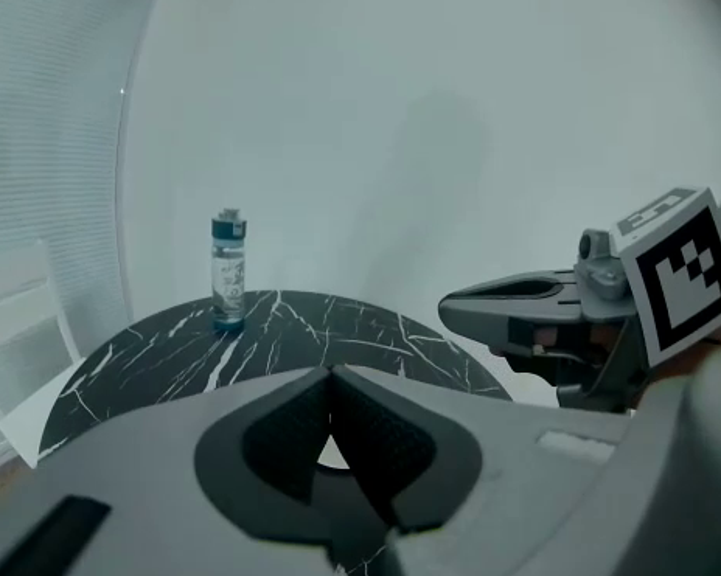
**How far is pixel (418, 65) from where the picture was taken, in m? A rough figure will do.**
Approximately 0.52 meters.

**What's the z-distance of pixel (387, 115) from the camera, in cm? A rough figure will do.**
Approximately 60 centimeters.

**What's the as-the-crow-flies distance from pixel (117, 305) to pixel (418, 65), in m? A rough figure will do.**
Approximately 1.55 meters.

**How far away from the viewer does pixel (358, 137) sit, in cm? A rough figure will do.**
Approximately 64 centimeters.

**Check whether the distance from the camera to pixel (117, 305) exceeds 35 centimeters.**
Yes.

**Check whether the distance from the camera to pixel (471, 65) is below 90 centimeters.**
Yes.

